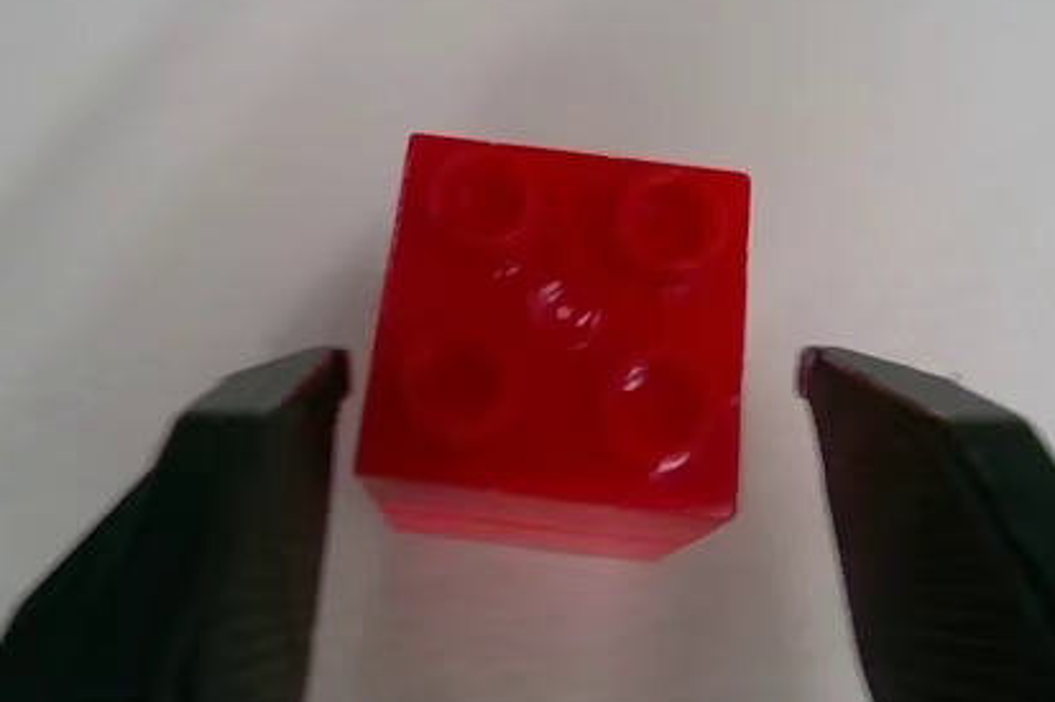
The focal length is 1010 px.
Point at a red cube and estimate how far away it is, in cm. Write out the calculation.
Position in the image: (563, 310)
Edge pixels: (380, 327), (740, 372)
Size in pixels = √((740 − 380)² + (372 − 327)²) = 363 px
True size ≈ 3.2 cm
Depth = focal length × true size / size in pixels = 1010 × 3.2 / 363 = 8.9 cm
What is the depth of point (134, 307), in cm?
12.1
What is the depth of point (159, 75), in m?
0.134
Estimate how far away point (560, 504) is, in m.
0.087
